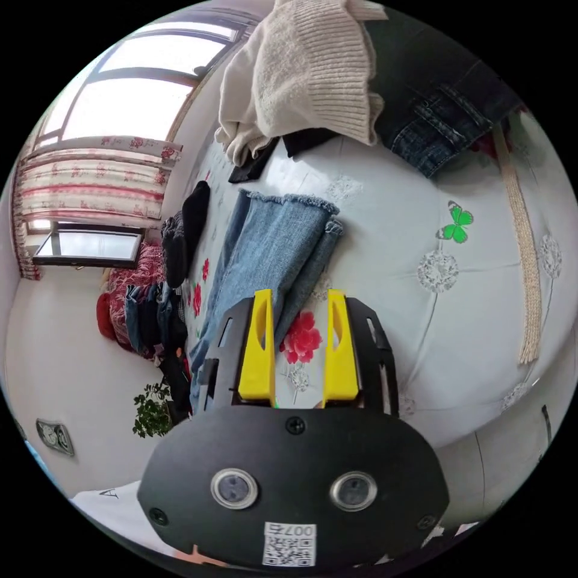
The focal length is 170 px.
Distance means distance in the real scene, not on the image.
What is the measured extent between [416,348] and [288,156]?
0.315 meters

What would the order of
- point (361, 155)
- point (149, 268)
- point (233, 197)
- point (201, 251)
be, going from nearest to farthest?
point (361, 155)
point (233, 197)
point (201, 251)
point (149, 268)

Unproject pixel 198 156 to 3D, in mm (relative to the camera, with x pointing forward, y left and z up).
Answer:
(1030, 772, 1184)

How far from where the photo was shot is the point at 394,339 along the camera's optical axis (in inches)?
4.76

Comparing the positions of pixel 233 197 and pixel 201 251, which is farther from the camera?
pixel 201 251

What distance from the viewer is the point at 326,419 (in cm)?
4.5

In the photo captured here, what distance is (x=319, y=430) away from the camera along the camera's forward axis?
0.042 metres

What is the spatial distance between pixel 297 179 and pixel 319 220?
117mm

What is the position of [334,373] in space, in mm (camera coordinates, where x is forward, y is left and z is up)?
(65, -19, -33)

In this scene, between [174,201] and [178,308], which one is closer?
[178,308]

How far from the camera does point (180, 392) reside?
0.667 metres

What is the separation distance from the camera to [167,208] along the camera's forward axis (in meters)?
1.290

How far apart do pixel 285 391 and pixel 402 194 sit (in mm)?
263

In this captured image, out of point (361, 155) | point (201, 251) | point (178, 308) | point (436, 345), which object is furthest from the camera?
point (178, 308)

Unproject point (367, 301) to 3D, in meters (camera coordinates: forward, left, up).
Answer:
(0.142, -0.071, -0.006)

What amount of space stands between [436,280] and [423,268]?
1.4 cm

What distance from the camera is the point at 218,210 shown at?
48.1 centimetres

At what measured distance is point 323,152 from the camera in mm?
184

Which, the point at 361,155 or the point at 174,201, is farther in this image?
the point at 174,201

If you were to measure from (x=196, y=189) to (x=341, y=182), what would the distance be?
68.8 centimetres

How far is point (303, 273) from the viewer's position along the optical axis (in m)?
0.183

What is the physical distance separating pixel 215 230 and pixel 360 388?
0.554 m

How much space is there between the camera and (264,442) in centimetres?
3.9
